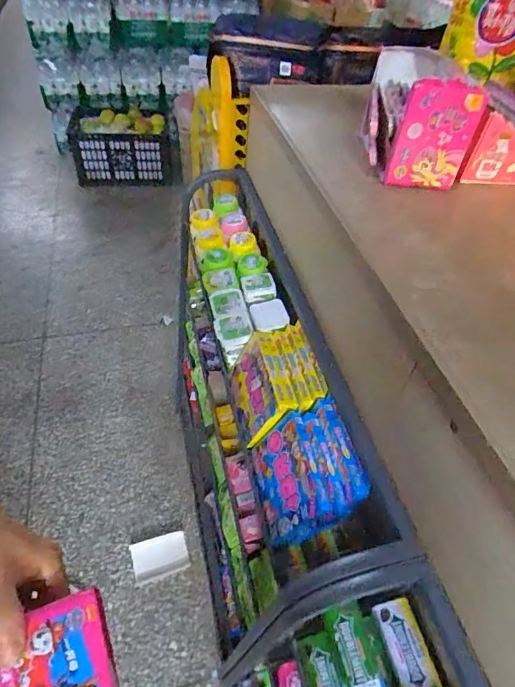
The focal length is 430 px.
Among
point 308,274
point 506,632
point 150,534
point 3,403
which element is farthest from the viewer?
point 3,403

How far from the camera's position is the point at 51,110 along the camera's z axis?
2.119 metres

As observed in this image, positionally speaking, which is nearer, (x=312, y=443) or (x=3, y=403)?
(x=312, y=443)

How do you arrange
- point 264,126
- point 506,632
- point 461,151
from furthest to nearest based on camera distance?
point 264,126 → point 461,151 → point 506,632

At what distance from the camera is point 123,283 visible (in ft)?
5.404

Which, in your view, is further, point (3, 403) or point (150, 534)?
point (3, 403)

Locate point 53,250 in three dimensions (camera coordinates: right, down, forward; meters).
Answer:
(-0.807, -0.369, 1.721)

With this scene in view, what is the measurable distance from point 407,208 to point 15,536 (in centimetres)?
43.0

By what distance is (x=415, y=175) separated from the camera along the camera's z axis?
437 mm

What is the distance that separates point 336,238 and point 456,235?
108 mm

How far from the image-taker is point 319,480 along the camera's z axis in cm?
40.2

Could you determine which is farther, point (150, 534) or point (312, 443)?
point (150, 534)

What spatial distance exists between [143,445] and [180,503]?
0.656 feet

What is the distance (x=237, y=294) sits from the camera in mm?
551

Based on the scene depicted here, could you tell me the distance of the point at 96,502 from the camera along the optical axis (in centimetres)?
109.0

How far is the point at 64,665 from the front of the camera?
0.279 meters

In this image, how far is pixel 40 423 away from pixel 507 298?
1.233m

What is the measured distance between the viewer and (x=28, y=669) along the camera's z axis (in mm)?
275

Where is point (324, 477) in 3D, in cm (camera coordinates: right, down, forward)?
(6.3, 12.5, 40.6)

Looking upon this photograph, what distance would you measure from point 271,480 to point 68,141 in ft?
7.058

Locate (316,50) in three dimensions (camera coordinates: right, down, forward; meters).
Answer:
(0.089, -0.439, 0.651)

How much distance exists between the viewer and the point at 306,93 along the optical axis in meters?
0.633

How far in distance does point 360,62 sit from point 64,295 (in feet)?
4.186
